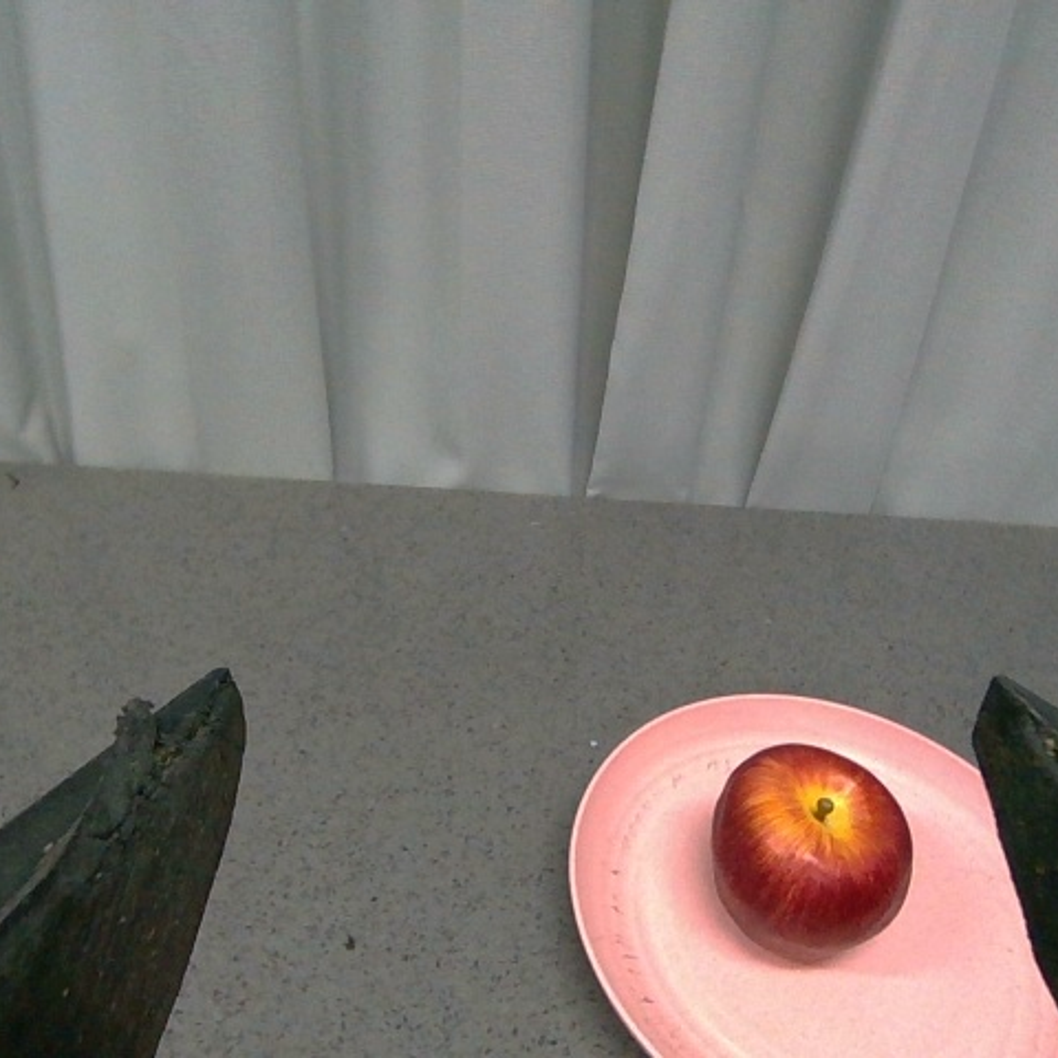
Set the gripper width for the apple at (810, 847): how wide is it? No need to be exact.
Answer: 8 centimetres
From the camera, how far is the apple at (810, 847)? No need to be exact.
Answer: 34 centimetres
